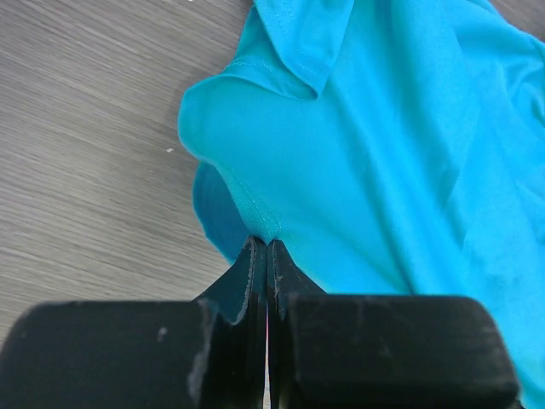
lens-to-surface at x=352, y=134 distance (centimeters)	23.3
d(the surface at x=352, y=134, the surface at x=88, y=263) (centimeters)	19.9
the surface at x=312, y=14 depth estimate (centimeters)	22.4
the surface at x=88, y=263 depth from viewpoint (centimeters)	21.9
distance camera to the surface at x=210, y=50 (centimeters)	22.6
the surface at x=134, y=139 distance from viewpoint (centimeters)	21.9
the surface at x=432, y=203 z distance from camera (centimeters)	24.9
